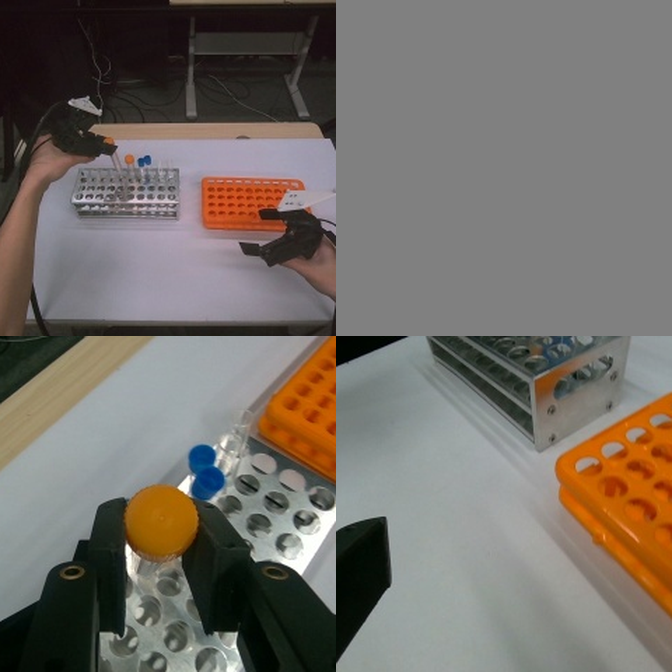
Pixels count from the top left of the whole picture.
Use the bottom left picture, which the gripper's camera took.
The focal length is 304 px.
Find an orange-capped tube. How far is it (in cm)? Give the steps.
Pixel: (163, 525)
Edges: (161, 485), (161, 560)
Span in pixels = 560 − 485 = 75 px
True span ≈ 2.2 cm
Distance = focal length × true span / span in pixels = 304 × 2.2 / 75 = 8.9 cm
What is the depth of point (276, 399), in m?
0.287
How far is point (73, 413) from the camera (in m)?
0.356
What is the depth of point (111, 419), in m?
0.349
